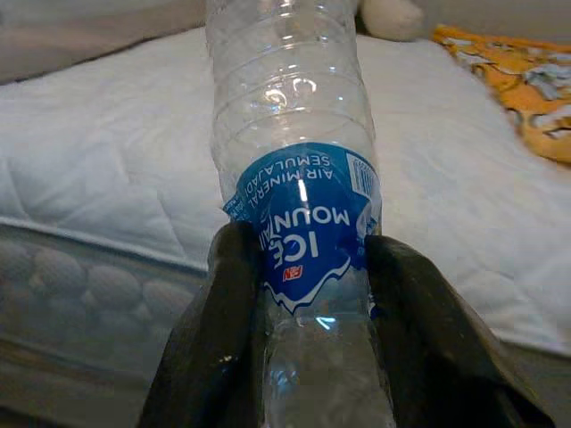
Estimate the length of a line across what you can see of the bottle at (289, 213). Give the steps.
Real size ≈ 4.3 cm
Edges: (231, 217), (380, 208)
Apparent size = √((380 - 231)² + (217 - 208)²) = 149 px
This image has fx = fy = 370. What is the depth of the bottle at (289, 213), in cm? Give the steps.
Distance = focal length · real size / apparent size = 370 · 4.3 / 149 = 10.7 cm
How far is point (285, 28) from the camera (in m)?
0.12
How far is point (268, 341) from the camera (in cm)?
8.2
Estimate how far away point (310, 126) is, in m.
0.11
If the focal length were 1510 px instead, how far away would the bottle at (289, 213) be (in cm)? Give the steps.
Distance = focal length · real size / apparent size = 1510 · 4.3 / 149 = 43.6 cm
